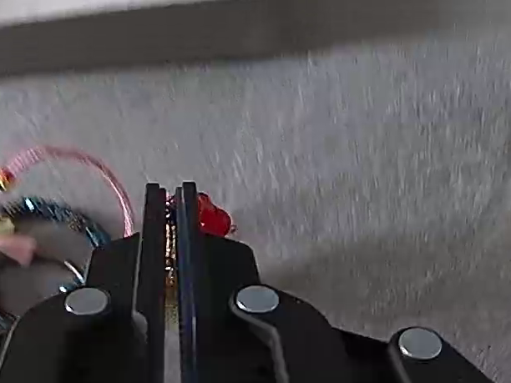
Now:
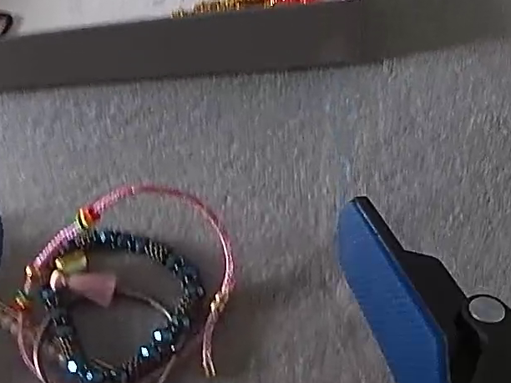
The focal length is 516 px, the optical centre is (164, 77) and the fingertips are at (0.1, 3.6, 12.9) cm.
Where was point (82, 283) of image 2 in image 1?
[5, 243]
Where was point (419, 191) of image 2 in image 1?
[327, 172]
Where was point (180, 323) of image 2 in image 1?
[87, 282]
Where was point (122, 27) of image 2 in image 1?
[68, 19]
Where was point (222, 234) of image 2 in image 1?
[126, 204]
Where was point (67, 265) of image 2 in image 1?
out of view
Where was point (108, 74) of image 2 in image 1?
[54, 64]
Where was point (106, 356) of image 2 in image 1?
[20, 309]
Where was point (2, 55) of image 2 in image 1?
out of view
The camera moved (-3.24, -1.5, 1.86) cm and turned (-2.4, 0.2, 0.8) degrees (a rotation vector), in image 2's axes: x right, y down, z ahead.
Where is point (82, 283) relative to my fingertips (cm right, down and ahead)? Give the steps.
In image 1: (5, 243)
Lens distortion: too large to triangulate
Depth: about 16.8 cm
Right of the camera: about -2.9 cm
Down from the camera: about 7.2 cm
From the fingertips = (right, down, depth) - fingertips = (-2.9, 7.2, 16.8) - (0.1, 3.6, 12.9) = (-3.0, 3.6, 3.9) cm
Between the fingers? no
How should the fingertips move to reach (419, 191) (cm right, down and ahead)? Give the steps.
In image 1: (327, 172)
Lens distortion: too large to triangulate
Depth: about 17.2 cm
Right of the camera: about 9.5 cm
Down from the camera: about 4.3 cm
From the fingertips = (right, down, depth) - fingertips = (9.5, 4.3, 17.2) - (0.1, 3.6, 12.9) = (9.4, 0.7, 4.3) cm
Between the fingers? no
